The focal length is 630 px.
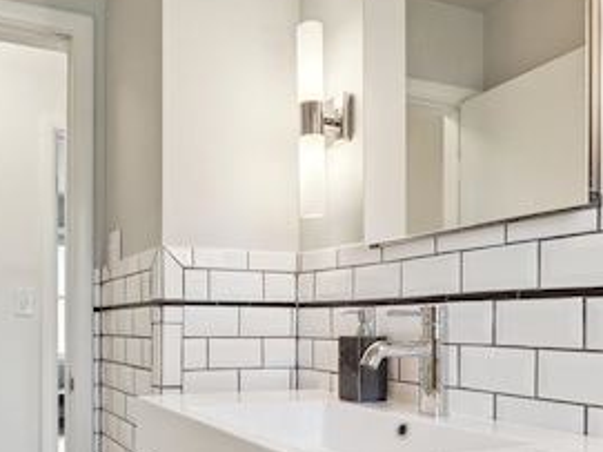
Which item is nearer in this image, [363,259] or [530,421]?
[530,421]

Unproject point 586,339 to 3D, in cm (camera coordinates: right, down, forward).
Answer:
(41, 17, 99)

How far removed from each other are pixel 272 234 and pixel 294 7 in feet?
2.07

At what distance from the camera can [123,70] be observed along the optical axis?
193 cm

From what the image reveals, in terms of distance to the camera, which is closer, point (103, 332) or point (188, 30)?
point (188, 30)

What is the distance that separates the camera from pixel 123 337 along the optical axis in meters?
1.78

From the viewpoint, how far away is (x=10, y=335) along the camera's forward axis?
9.28 ft

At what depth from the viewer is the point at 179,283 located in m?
1.53

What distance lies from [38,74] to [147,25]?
158cm

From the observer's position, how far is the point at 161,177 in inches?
61.8

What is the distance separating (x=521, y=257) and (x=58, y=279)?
257cm

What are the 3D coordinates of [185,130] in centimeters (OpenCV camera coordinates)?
(-30, -24, 160)

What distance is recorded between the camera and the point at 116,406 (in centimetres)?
182

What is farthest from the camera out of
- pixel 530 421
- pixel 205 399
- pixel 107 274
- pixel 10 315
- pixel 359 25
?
pixel 10 315

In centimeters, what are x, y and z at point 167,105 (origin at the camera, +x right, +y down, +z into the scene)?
(-34, -30, 159)

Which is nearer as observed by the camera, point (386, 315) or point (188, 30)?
point (386, 315)

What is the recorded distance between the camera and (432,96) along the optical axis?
138 centimetres

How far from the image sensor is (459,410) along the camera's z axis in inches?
46.8

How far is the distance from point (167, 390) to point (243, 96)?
0.79 meters

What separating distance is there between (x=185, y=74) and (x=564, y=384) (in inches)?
43.8

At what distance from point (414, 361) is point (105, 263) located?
3.65ft

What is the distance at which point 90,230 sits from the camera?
2.06 m

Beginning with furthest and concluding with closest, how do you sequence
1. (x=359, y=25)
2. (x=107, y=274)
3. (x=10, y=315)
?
(x=10, y=315) > (x=107, y=274) > (x=359, y=25)
